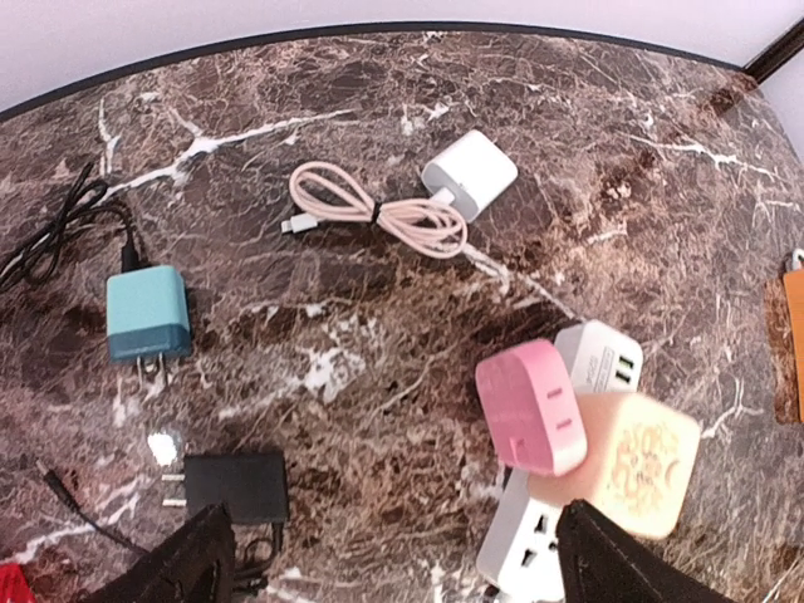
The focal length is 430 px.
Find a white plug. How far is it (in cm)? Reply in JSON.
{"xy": [472, 168], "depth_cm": 24.2}
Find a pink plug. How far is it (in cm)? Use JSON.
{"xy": [525, 392], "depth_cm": 16.3}
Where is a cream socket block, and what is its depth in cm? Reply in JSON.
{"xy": [635, 471], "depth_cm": 14.5}
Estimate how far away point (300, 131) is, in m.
0.259
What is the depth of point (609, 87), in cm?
33.1
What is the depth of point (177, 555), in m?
0.066
